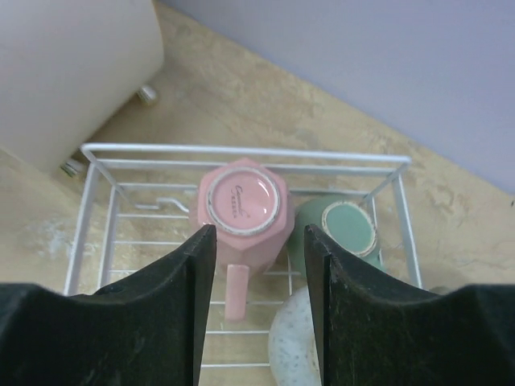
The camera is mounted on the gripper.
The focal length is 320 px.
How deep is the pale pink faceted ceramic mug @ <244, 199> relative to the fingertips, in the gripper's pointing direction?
Approximately 0.047 m
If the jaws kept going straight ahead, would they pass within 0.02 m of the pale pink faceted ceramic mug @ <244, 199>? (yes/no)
No
